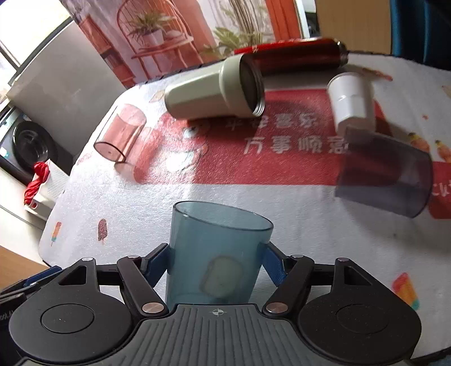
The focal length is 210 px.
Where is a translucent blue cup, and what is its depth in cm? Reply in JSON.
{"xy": [217, 250], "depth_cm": 10.4}
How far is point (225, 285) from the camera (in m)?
0.11
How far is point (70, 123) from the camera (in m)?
1.39
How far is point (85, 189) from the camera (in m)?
0.35
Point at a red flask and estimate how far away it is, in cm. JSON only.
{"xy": [299, 55], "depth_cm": 27.1}
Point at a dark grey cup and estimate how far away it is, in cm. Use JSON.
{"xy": [386, 176], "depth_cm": 17.5}
